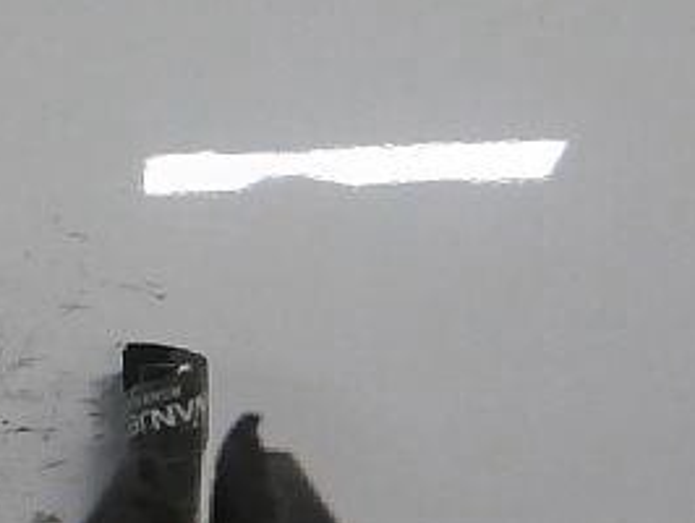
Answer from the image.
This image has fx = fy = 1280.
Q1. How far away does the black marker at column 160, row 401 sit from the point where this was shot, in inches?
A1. I'd estimate 12.3in.

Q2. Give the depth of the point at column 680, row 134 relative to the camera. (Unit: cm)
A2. The point at column 680, row 134 sits about 35.3cm away.

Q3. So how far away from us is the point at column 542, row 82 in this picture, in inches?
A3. About 13.5in.

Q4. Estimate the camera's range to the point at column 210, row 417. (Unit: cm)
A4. Roughly 32.5cm.

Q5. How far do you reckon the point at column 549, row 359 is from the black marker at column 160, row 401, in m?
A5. approx 0.104m

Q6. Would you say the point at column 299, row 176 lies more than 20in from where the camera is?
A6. no

